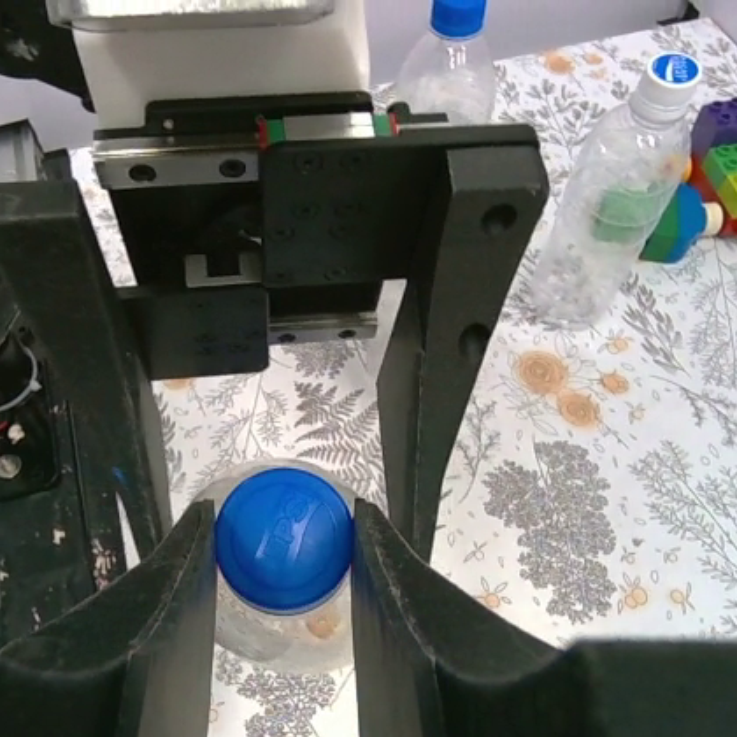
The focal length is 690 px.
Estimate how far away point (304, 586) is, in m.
0.14
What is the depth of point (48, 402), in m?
0.54
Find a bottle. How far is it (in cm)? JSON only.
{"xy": [632, 162], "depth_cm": 41.8}
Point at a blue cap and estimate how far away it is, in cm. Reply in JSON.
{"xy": [285, 522], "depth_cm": 14.0}
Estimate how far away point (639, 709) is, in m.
0.03
